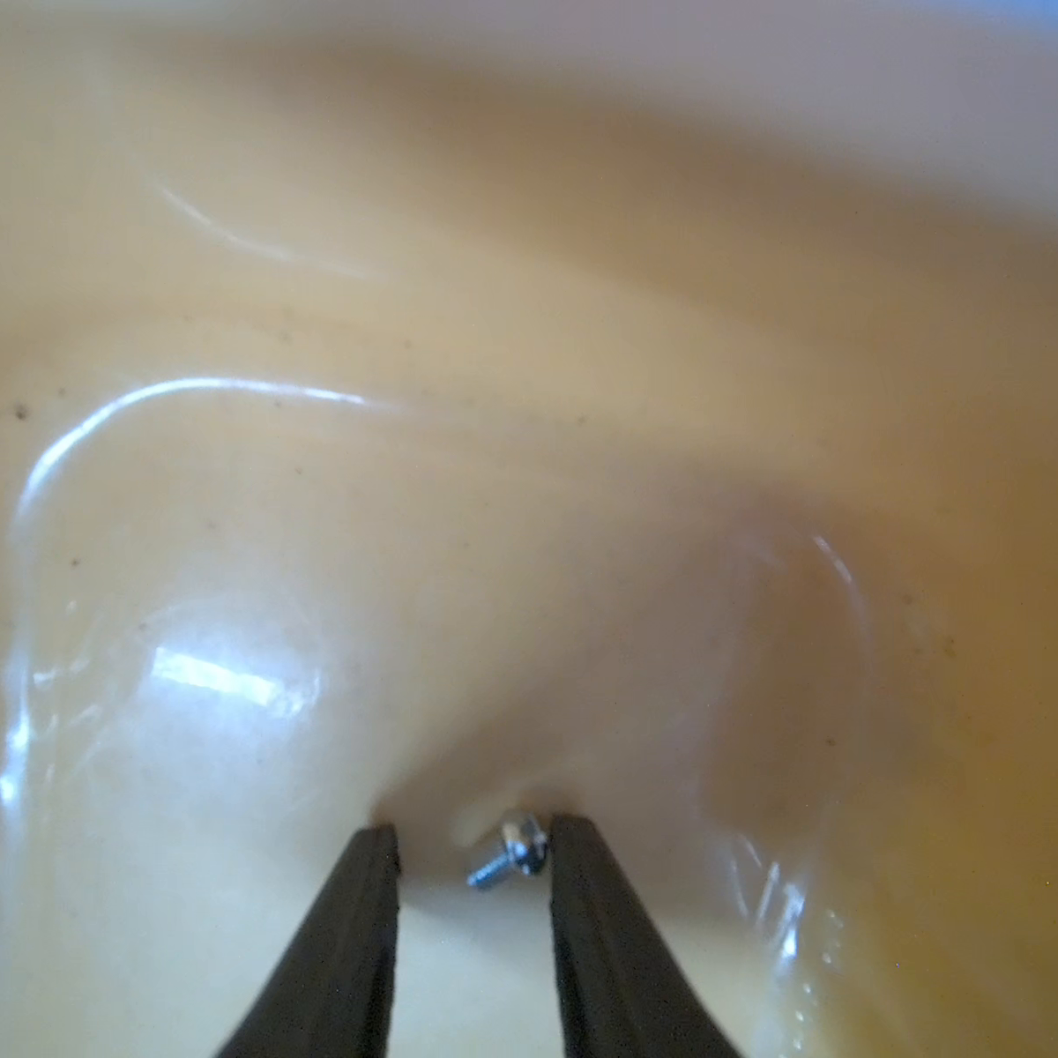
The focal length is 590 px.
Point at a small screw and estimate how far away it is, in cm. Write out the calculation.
Pixel: (510, 853)
Edge pixels: (475, 889), (540, 825)
Size in pixels = √((540 − 475)² + (889 − 825)²) = 91 px
Actual size ≈ 1.6 cm
Distance from the camera = focal length × actual size ÷ size in pixels = 590 × 1.6 ÷ 91 = 10.4 cm
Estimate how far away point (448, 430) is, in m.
0.09
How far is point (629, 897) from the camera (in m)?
0.07
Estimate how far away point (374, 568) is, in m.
0.09
